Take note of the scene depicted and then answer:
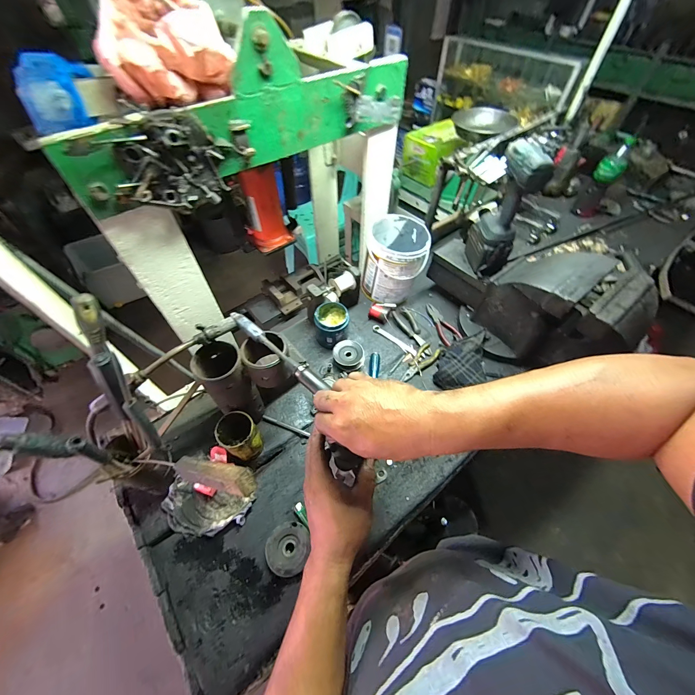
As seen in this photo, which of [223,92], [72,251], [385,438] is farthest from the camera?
[72,251]

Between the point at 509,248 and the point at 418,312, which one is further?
the point at 418,312

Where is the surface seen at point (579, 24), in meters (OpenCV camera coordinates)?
(1.341, -1.868, 1.740)

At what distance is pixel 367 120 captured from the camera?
2.338ft

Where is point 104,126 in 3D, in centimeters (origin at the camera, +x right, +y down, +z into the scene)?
(-38.1, -34.7, 47.2)

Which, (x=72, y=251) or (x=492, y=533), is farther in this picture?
(x=72, y=251)

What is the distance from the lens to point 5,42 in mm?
1509

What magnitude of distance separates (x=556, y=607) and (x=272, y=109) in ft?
2.734

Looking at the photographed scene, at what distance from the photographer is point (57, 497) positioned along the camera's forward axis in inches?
56.19

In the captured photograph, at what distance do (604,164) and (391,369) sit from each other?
1135 millimetres

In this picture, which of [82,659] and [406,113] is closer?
[82,659]

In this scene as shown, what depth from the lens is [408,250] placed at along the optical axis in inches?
36.94

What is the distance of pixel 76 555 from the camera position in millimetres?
1258

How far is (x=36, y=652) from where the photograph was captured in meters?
1.060

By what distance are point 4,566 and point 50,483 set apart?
12.85 inches

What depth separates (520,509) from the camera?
1457mm

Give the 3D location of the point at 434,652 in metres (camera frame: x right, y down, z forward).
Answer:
(0.075, 0.263, 0.260)

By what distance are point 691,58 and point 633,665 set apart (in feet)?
8.794

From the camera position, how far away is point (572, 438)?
0.273 m

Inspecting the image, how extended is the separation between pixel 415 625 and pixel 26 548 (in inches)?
71.79

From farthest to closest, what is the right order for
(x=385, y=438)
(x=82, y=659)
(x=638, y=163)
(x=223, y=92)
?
(x=638, y=163) > (x=82, y=659) > (x=223, y=92) > (x=385, y=438)

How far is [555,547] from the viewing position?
1.380 metres

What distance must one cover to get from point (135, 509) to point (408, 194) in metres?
1.600
